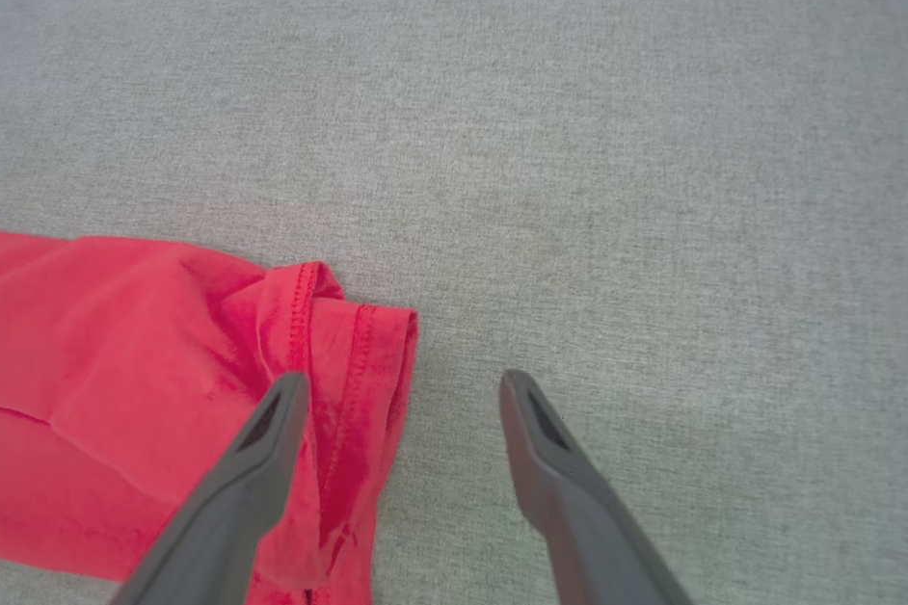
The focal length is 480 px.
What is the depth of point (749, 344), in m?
0.160
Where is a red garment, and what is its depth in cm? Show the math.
Position in the image: (56, 367)
Edges: (49, 568), (102, 237)
Size in pixels = √((102 − 49)² + (568 − 237)²) = 335 px
True size ≈ 12.4 cm
Distance = focal length × true size ÷ size in pixels = 480 × 12.4 ÷ 335 = 17.8 cm
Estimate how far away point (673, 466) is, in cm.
15.3
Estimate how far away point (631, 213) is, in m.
0.181
